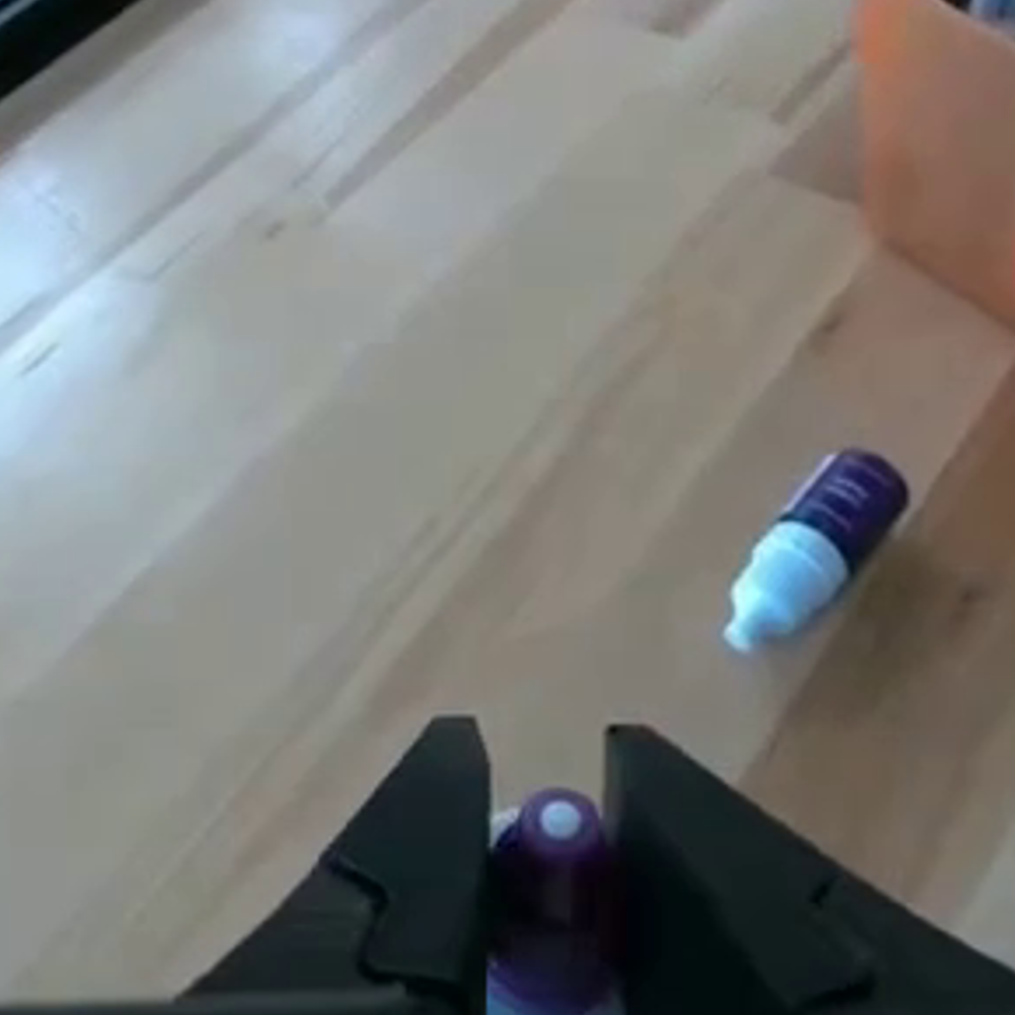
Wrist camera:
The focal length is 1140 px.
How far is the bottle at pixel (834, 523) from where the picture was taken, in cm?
Roughly 22cm from the viewpoint.

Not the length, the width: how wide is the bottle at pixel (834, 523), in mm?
About 18mm, judging by the image.

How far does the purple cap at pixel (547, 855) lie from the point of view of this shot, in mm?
94mm or so.

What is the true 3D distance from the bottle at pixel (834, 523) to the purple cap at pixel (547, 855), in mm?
My estimate is 149mm.

